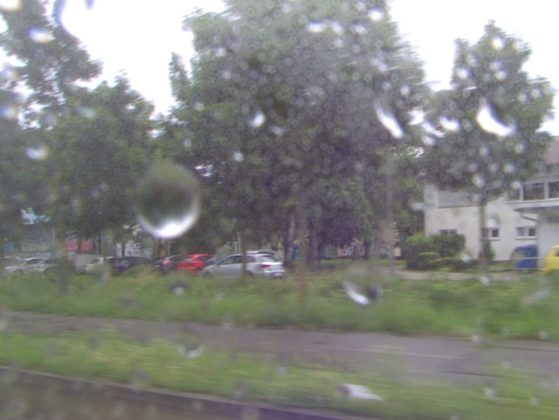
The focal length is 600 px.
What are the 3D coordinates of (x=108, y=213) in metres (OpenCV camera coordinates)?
(-8.30, 0.25, 30.64)

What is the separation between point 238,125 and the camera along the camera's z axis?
11075mm

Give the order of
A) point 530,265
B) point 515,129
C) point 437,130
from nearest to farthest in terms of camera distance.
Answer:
point 515,129 < point 437,130 < point 530,265

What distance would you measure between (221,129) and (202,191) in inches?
90.3

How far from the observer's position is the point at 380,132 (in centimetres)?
1161

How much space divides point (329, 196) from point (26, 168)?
19922 millimetres

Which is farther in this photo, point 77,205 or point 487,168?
point 77,205

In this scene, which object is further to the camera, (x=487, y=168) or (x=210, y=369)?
(x=487, y=168)

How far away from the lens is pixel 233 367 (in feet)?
21.9

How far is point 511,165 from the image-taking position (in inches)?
617

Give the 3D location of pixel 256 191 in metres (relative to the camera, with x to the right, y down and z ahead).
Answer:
(-0.77, -0.63, 21.85)

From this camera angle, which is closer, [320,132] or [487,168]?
[320,132]

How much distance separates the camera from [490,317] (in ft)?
31.6

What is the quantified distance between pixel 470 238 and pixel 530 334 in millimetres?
33101

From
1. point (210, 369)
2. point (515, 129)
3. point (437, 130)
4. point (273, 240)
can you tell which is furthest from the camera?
point (273, 240)

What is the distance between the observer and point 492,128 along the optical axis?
15.7 metres

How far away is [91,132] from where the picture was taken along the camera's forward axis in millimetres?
15939

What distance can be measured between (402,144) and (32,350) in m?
7.22

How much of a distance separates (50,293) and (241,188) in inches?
273

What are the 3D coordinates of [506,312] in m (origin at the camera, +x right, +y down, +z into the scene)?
(3.54, 1.53, 8.92)

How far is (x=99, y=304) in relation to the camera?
1556 cm

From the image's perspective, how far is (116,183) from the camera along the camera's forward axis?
17.8 metres

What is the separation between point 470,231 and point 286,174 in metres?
22.4
